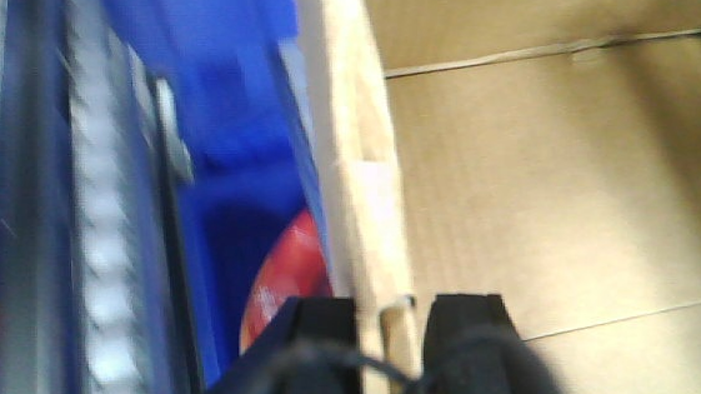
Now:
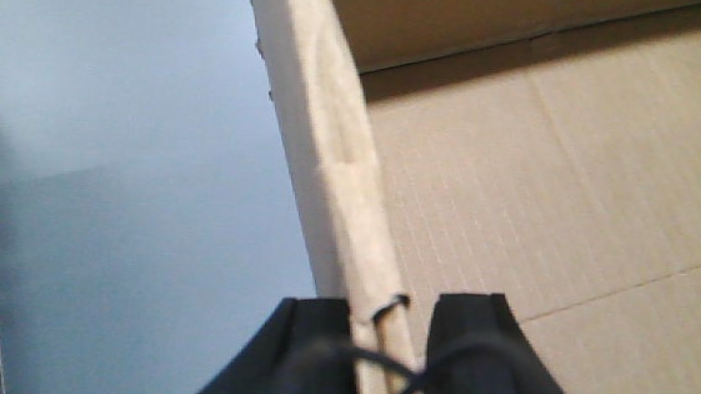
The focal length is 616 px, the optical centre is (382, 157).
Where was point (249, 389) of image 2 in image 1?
on the gripper
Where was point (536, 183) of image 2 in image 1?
[477, 185]
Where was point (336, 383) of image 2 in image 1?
on the gripper
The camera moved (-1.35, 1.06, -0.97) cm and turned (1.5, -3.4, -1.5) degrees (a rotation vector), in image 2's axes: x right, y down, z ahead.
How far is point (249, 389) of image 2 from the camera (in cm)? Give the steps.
Match in image 1: it moves with the camera, so can't triangulate
Depth ~ 7.9 cm
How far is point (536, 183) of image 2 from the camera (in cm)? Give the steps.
Match in image 1: (477, 185)
Lens distortion: small
With the camera's turn undone = (477, 185) rotated by (-1.5, 3.4, 1.5) degrees = (514, 205)
Disparity in x = 514 - 536 = -22 px
Pixels from centre = 514 - 382 = 132 px
Depth = (focal length * move right - pixels from centre * move ahead) / disparity = (616 * (-1.35) - 132 * (-0.97)) / (-22) = (-831.6 - (-128.04)) / (-22) = -703.56 / (-22) = 32.0 cm
